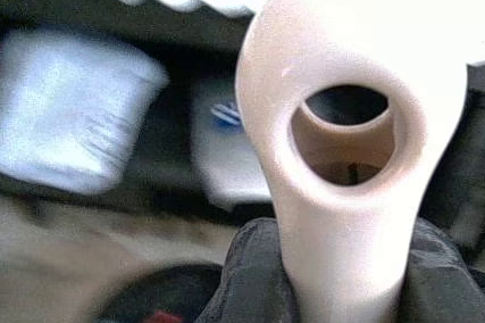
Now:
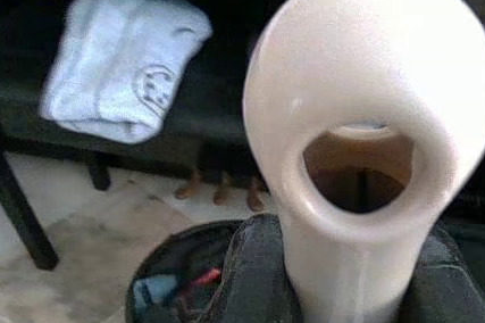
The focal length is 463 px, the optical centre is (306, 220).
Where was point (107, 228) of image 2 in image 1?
[47, 267]
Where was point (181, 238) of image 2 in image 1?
[131, 282]
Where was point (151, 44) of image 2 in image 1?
[101, 93]
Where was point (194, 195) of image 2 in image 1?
[140, 230]
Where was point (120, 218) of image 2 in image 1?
[62, 257]
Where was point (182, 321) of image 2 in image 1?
out of view
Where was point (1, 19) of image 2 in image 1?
out of view
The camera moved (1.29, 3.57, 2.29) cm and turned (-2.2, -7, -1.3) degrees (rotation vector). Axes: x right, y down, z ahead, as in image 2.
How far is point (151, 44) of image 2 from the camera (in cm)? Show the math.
In image 1: (101, 93)
Lens distortion: small
Without the rotation = (101, 93) rotated by (2.2, 7, 1.3) degrees = (167, 76)
Shift in y = 76 - 44 = 32 px
Pixels from centre = 76 - 220 = -144 px
Depth = (focal length * move down - pixels from centre * move ahead) / shift = (463 * 3.57 - (-144) * 2.29) / 32 = (1652.91 - (-329.76)) / 32 = 1982.67 / 32 = 62.0 cm
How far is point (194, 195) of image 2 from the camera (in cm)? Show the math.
In image 1: (140, 230)
Lens distortion: small
Without the rotation = (140, 230) rotated by (2.2, 7, 1.3) degrees = (201, 209)
Shift in y = 209 - 195 = 14 px
Pixels from centre = 209 - 220 = -11 px
Depth = (focal length * move down - pixels from centre * move ahead) / shift = (463 * 3.57 - (-11) * 2.29) / 14 = (1652.91 - (-25.19)) / 14 = 1678.1 / 14 = 119.9 cm
